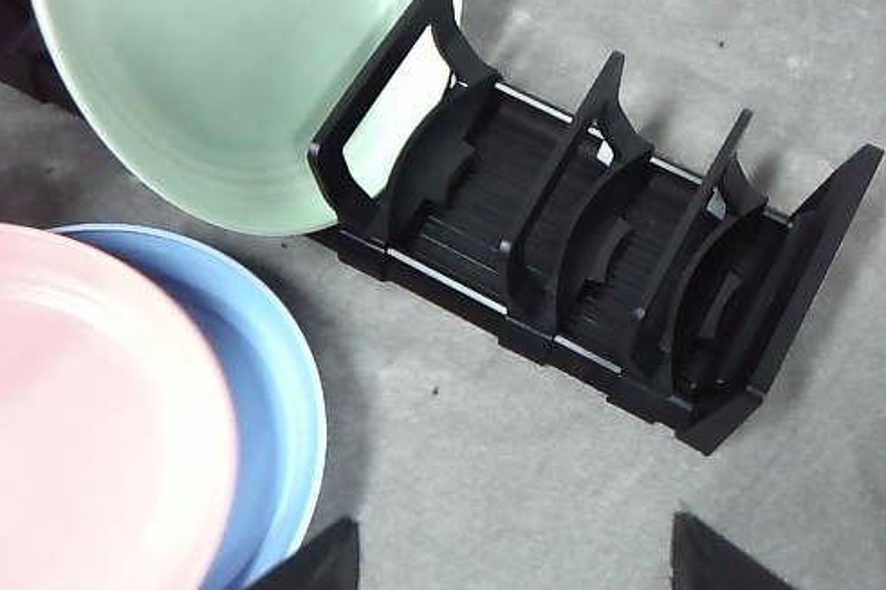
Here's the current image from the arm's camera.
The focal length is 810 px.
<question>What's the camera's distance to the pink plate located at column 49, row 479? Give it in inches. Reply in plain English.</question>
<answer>The range from the camera to the pink plate located at column 49, row 479 is 12.7 inches.</answer>
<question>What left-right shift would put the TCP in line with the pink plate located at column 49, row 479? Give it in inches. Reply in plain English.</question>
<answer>Relative to the jaws, the side-to-side position of the pink plate located at column 49, row 479 is 7.2 inches left.</answer>
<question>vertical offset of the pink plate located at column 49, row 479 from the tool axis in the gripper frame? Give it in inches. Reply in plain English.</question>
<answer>The TCP, moving up or down in the tool frame to center on the pink plate located at column 49, row 479, needs to go 3.7 inches down.</answer>
